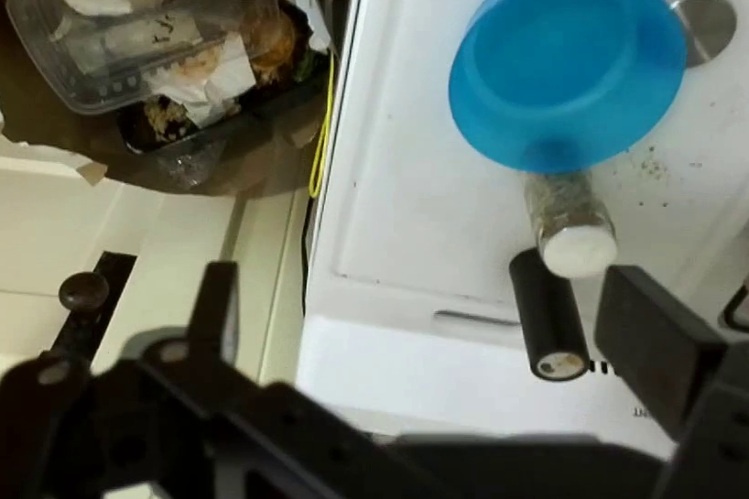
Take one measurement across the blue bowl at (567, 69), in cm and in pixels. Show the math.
Physical span ~ 11.4 cm
Edges: (464, 38), (668, 106)
Span in the image = sqrt((668 - 464)**2 + (106 - 38)**2) = 215 px
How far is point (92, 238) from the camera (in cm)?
95.2
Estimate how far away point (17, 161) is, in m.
1.082
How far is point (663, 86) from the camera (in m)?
0.357
